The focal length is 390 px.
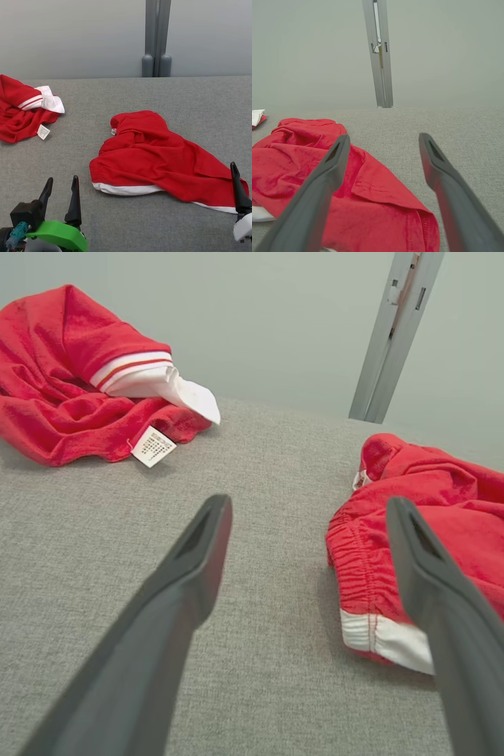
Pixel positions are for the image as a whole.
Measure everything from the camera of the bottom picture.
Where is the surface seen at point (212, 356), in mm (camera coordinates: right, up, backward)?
(-72, 276, -724)

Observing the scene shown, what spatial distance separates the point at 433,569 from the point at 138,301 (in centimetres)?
74.3

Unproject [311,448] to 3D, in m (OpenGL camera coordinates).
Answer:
(0.057, 0.054, -0.367)

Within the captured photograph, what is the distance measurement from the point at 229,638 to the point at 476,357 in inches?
28.42

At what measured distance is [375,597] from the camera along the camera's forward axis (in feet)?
0.596

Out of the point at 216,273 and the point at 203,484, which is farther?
the point at 216,273

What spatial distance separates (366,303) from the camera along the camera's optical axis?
64.1cm

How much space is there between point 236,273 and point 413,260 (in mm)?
292

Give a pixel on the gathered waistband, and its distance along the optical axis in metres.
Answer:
(349, 563), 0.191 metres

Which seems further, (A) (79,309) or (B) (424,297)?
(B) (424,297)

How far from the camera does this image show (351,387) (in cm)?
73.2

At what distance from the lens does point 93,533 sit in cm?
25.0

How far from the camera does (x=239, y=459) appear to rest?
331mm

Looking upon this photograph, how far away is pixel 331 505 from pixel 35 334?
10.59 inches

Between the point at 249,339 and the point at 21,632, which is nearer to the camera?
the point at 21,632

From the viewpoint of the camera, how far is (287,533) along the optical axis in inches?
10.52

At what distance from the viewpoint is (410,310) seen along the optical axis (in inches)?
25.15

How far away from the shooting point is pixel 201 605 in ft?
0.274
